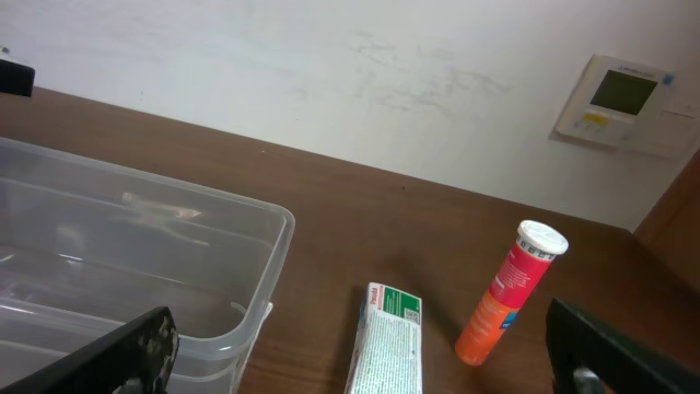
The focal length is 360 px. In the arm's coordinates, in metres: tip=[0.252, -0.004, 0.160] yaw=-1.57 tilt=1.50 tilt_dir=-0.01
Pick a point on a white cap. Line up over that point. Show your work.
White cap: at (540, 235)
Spot straight below the gripper: below the picture
Error right in the picture ~ 0.149 m
Error up in the picture ~ 0.142 m
Picture right, in the arm's axes = (cos(yaw), sin(yaw)) = (cos(-1.57), sin(-1.57)) = (0.001, -1.000)
Picture up, in the arm's axes = (-sin(yaw), cos(yaw)) = (1.000, 0.001)
Move = error right * picture right + error up * picture up = 0.149 * (0.001, -1.000) + 0.142 * (1.000, 0.001) = (0.142, -0.149) m
Goal = tip + move = (0.252, -0.004) + (0.142, -0.149) = (0.394, -0.153) m
Distance to move = sqrt(0.142**2 + (-0.149)**2) = 0.206 m
Lined up already (within 0.02 m)? 0.206 >= 0.02, so no
